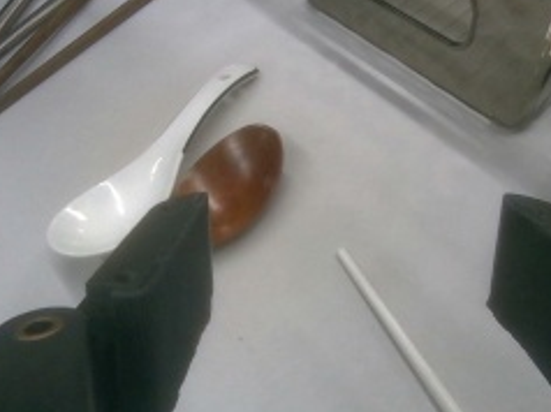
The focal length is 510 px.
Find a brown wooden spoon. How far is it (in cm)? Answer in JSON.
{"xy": [234, 174], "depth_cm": 21.3}
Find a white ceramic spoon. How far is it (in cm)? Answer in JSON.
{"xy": [98, 218], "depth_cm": 21.4}
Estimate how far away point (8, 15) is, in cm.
31.2
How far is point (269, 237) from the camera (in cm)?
21.7
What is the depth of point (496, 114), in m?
0.23
